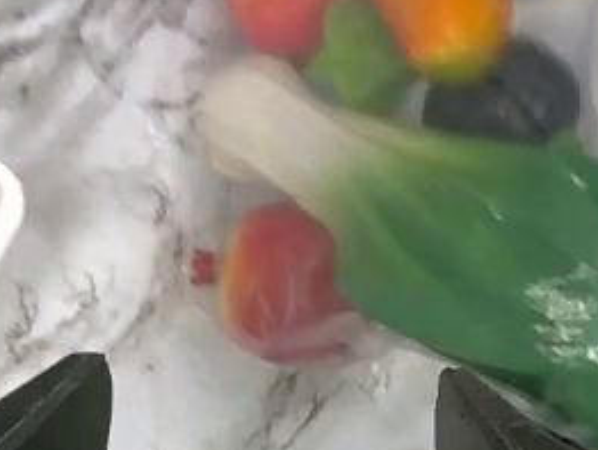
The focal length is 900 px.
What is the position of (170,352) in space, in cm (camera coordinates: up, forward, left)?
(-6.2, 42.7, 6.2)

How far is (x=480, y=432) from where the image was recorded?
0.357 feet

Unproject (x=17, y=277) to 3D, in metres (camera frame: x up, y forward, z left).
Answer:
(-0.025, 0.414, 0.131)

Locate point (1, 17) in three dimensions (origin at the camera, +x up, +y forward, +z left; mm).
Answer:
(97, 426, 140)

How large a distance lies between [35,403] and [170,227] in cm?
31.8

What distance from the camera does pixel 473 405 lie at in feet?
0.39

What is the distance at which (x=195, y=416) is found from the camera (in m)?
0.43

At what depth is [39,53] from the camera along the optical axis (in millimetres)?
428

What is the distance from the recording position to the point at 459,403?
0.12 meters

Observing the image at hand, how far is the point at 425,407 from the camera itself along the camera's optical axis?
455 millimetres

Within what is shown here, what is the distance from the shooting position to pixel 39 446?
10.8 cm

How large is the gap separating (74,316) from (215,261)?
0.235 ft

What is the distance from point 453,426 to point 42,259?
1.062 feet

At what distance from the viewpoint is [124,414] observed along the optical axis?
41.8 centimetres

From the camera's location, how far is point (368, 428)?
44.6 centimetres
